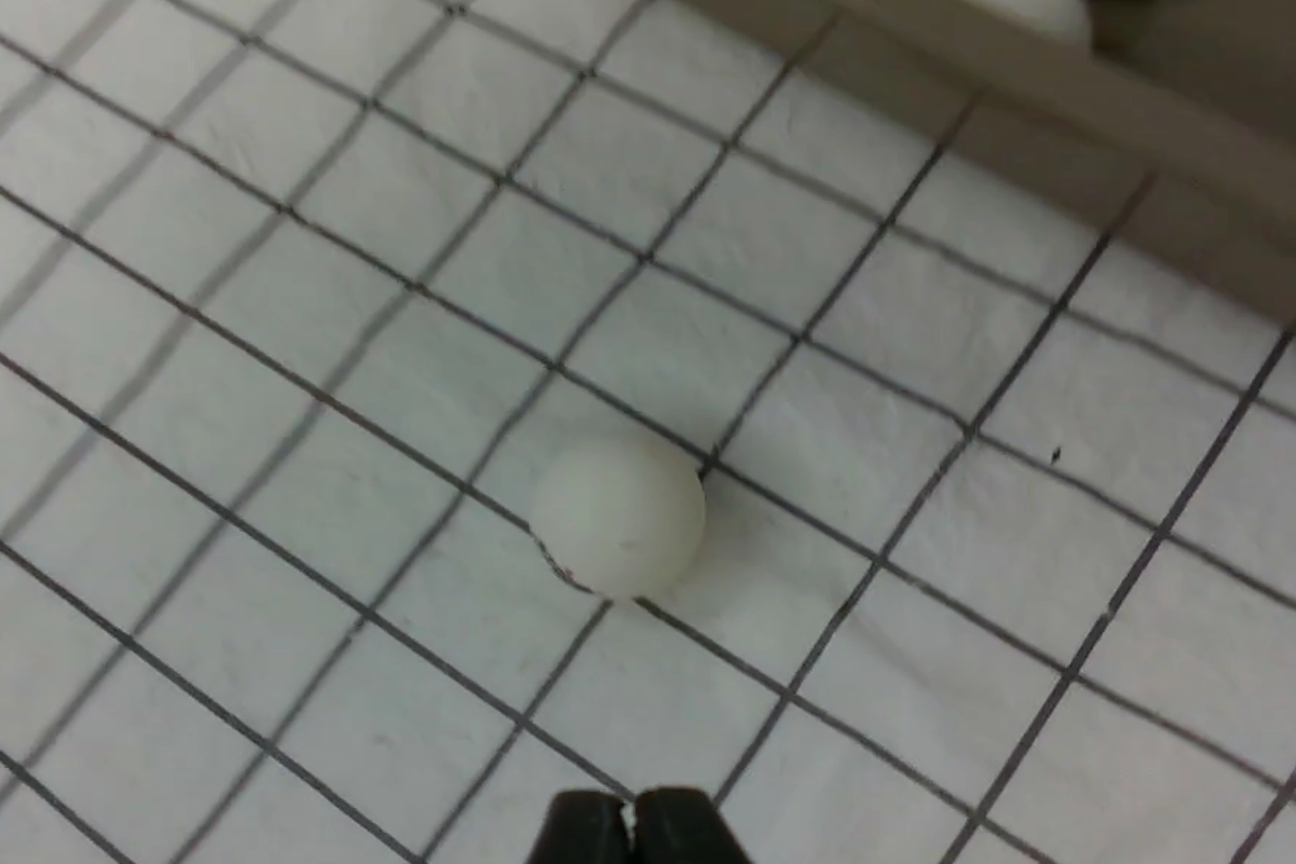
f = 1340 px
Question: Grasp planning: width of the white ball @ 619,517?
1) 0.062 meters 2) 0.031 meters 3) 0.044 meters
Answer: 3)

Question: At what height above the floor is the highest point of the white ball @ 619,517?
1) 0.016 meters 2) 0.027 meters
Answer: 2)

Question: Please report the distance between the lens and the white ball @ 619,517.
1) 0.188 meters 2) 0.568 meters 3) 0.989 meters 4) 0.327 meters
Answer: 4)

